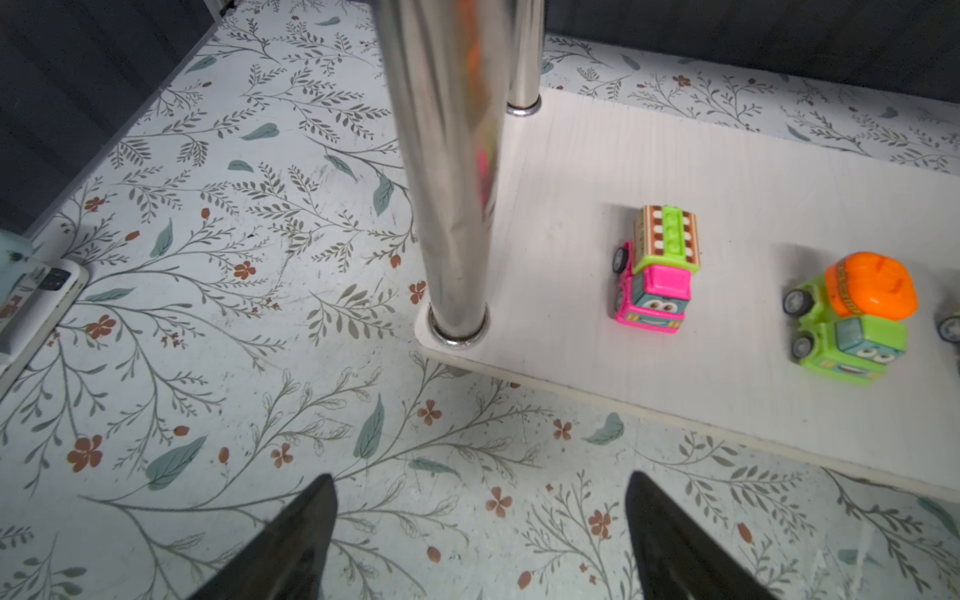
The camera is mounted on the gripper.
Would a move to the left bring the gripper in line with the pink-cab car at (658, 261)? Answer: no
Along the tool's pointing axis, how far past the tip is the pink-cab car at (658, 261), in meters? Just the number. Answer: 0.078
